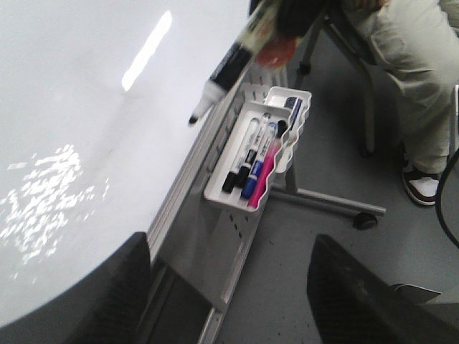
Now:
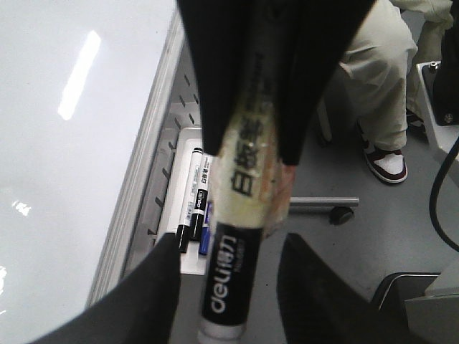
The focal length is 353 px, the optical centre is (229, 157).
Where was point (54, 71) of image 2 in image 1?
[179, 32]
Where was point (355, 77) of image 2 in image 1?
[406, 94]
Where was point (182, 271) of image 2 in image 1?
[225, 204]
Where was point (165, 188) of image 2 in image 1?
[224, 142]
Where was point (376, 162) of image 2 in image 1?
[411, 181]
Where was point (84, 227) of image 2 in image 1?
[178, 139]
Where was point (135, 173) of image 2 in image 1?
[216, 115]
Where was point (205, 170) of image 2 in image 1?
[258, 136]
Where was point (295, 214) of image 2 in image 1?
[321, 211]
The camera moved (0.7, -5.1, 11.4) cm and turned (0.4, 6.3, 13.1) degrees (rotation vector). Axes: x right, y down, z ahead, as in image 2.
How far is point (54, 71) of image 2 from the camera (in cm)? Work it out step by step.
Same point in image 1: (179, 32)
Lens distortion: small
With the camera's turn undone = (179, 32) rotated by (-0.4, -6.3, -13.1) degrees = (111, 51)
Disparity in x = 111 - 54 = 57 px
Pixels from centre = 111 - 229 = -118 px
Depth = (focal length × move right - pixels from centre × move ahead) / disparity = (353 × 0.7 - (-118) × 11.4) / 57 = (247.1 - (-1345.2)) / 57 = 1592.3 / 57 = 27.9 cm
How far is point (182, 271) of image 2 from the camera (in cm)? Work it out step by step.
Same point in image 1: (225, 204)
Lens distortion: small
With the camera's turn undone = (225, 204) rotated by (-0.4, -6.3, -13.1) degrees = (197, 211)
Disparity in y = 211 - 271 = -60 px
Pixels from centre = 211 - 157 = 54 px
Depth = (focal length × move down - pixels from centre × move ahead) / disparity = (353 × (-5.1) - 54 × 11.4) / (-60) = (-1800.3 - 615.6) / (-60) = -2415.9 / (-60) = 40.3 cm
